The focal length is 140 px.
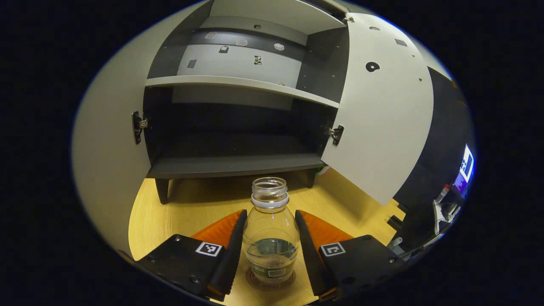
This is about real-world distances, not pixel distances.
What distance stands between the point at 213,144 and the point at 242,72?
32.5cm

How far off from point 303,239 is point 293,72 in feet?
2.037

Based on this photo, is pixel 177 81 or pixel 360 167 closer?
pixel 177 81

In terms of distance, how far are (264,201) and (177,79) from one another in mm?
244

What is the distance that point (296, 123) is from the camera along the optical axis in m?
0.519

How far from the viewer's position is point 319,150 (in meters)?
0.400

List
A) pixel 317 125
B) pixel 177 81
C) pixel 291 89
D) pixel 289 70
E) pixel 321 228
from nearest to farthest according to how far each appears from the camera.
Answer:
pixel 321 228, pixel 177 81, pixel 291 89, pixel 317 125, pixel 289 70

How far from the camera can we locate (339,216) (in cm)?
33.1

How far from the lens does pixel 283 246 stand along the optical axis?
0.322 ft

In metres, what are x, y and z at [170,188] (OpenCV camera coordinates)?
(-0.294, 0.109, 0.305)

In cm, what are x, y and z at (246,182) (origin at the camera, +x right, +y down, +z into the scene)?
(-7.8, 9.5, 41.2)

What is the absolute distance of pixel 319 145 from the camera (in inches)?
15.63

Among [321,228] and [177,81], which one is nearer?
[321,228]

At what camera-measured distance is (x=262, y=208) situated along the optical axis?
4.37 inches

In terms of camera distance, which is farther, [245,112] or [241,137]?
[245,112]

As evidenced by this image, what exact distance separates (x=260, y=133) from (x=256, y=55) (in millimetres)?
364

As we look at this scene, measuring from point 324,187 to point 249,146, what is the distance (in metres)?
0.310

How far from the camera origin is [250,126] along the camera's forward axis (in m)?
0.535

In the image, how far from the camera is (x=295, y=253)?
0.337ft

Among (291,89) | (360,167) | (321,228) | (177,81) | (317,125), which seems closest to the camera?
(321,228)

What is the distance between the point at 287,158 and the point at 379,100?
290 mm

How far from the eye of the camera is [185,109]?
0.395m

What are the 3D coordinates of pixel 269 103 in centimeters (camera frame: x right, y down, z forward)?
(-0.6, -23.7, 51.0)
